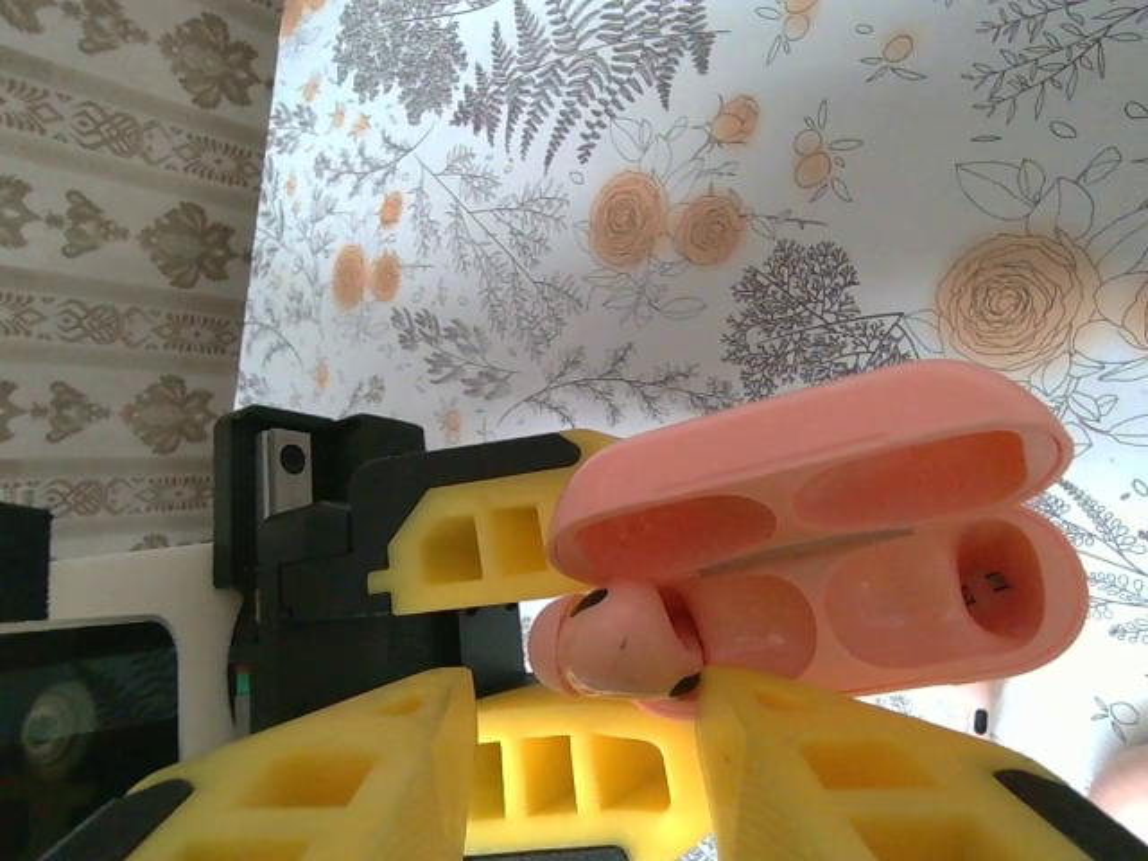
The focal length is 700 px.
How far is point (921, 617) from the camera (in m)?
0.088
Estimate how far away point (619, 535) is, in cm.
9.0
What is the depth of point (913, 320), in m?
0.216
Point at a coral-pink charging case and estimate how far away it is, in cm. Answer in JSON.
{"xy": [851, 510], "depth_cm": 8.4}
